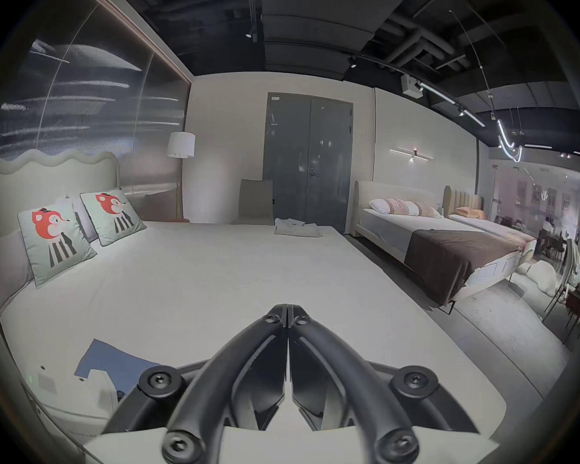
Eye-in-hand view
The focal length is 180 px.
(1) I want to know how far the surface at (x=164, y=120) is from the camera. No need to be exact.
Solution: The depth is 183 centimeters.
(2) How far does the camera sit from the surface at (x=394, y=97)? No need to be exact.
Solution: About 250 centimeters.
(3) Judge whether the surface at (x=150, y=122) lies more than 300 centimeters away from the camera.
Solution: No
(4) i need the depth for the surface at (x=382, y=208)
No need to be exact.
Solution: 247 centimeters from the camera.
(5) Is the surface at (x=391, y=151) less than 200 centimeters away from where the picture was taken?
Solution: No
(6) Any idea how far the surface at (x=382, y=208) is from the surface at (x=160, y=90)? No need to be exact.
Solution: About 359 centimeters apart.
